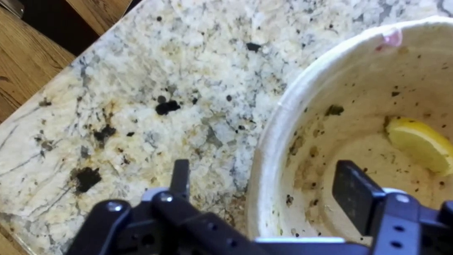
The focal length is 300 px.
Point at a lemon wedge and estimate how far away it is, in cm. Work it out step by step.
Position in the image: (425, 147)
Endpoints: (412, 160), (434, 129)
Size in the image = √((434 - 412)² + (160 - 129)²) = 38 px
Real size ≈ 2.6 cm
Depth = focal length · real size / size in the image = 300 · 2.6 / 38 = 20.5 cm
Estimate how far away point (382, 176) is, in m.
0.224
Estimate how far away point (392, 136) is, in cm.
21.3
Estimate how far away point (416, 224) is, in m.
0.096
